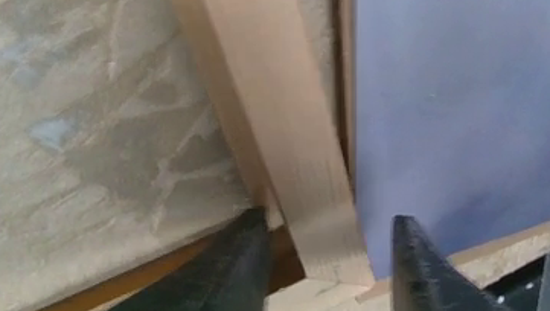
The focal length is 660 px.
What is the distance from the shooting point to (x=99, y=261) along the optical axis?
0.512 ft

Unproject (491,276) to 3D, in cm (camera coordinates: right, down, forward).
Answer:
(7.2, 4.0, 21.3)

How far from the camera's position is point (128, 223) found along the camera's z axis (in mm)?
151

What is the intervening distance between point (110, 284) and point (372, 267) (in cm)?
6.9

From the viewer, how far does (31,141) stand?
13.2 centimetres

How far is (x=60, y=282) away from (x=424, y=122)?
9.1 cm

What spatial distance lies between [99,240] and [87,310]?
0.019m

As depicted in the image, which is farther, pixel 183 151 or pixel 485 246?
pixel 485 246

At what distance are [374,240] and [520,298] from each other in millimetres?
86

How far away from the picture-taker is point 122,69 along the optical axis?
128mm

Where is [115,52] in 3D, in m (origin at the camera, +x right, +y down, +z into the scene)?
(-0.029, -0.019, 0.125)

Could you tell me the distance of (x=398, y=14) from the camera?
0.436ft

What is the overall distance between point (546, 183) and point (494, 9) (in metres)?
0.069

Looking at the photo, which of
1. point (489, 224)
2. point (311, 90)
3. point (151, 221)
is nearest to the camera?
point (311, 90)

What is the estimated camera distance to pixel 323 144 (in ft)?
0.455

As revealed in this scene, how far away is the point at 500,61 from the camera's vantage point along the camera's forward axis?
0.150m

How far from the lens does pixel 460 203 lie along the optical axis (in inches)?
7.04

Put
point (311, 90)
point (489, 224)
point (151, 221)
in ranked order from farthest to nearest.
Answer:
point (489, 224)
point (151, 221)
point (311, 90)

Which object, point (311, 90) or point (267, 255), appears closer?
point (311, 90)

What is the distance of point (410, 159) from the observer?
6.33 inches

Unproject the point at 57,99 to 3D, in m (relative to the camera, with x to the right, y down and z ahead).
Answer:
(-0.040, -0.011, 0.128)

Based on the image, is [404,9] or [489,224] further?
[489,224]
